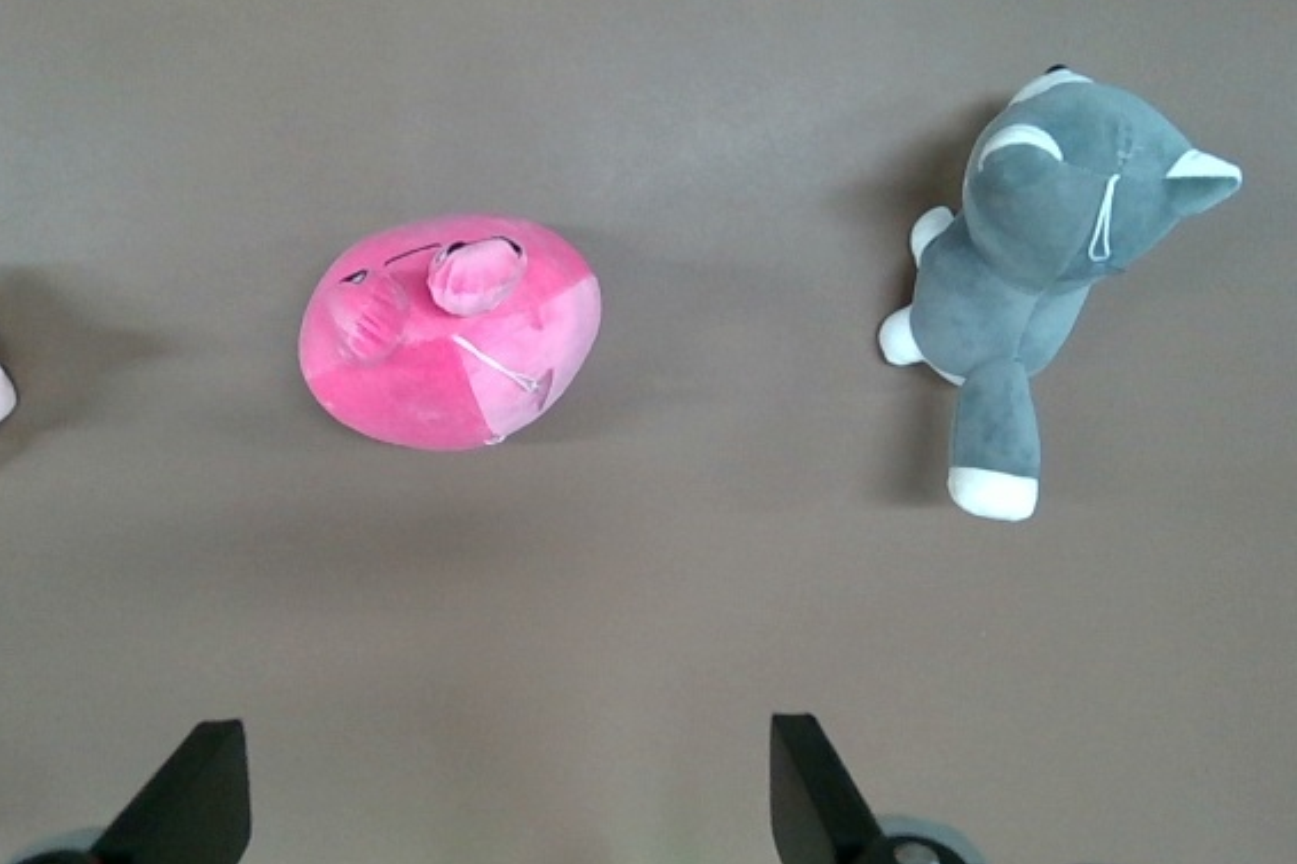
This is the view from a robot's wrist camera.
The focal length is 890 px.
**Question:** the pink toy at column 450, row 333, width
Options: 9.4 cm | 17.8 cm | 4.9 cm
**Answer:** 17.8 cm

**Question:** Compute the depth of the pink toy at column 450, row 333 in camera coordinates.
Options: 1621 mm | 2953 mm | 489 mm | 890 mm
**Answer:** 489 mm

